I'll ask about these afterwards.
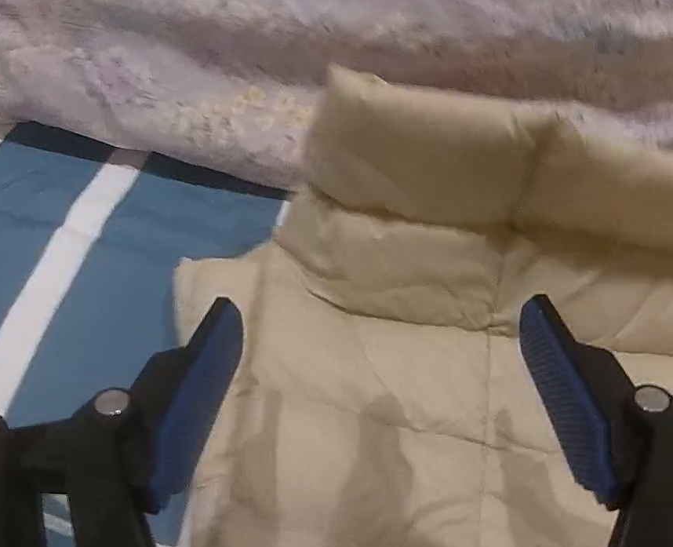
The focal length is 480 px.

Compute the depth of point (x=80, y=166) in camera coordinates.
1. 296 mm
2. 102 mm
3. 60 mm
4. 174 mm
1
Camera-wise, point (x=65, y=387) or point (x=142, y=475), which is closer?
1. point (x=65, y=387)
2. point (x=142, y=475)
2
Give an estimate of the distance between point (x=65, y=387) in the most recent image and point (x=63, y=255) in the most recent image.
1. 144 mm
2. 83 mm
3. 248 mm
2
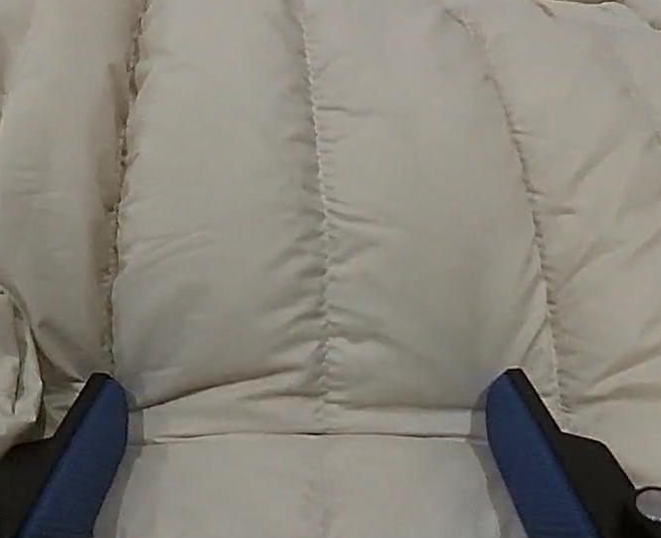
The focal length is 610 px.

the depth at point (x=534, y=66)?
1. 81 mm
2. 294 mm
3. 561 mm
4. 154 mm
4
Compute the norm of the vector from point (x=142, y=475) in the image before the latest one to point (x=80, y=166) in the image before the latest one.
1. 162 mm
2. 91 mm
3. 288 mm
3
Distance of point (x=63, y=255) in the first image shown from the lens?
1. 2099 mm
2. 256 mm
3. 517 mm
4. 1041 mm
2
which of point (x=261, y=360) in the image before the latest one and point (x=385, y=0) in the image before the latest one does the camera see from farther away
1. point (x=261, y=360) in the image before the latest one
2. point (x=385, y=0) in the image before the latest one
2
